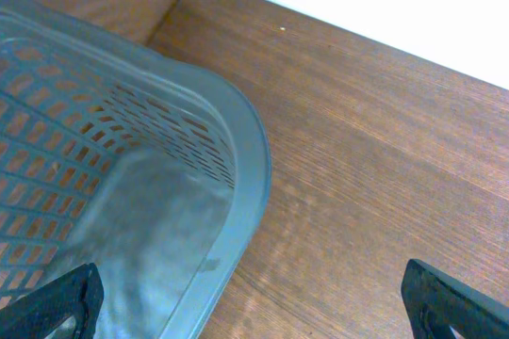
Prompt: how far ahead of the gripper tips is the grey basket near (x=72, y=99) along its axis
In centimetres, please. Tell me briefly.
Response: The grey basket: 27.5 cm.

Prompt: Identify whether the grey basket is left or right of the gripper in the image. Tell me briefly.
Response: Left, no doubt.

